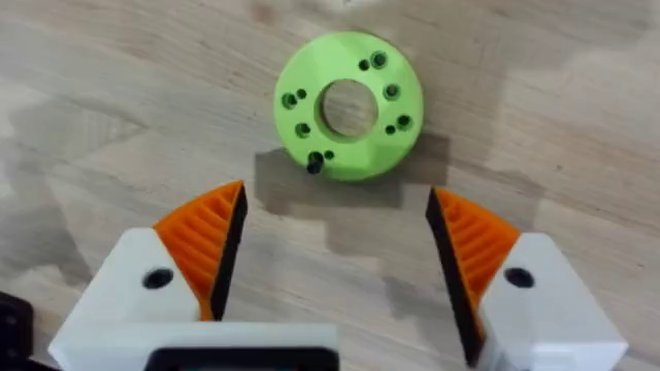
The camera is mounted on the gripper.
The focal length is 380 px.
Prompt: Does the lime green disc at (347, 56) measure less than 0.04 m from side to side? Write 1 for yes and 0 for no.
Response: 0

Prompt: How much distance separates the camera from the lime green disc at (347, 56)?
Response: It's 215 mm away.

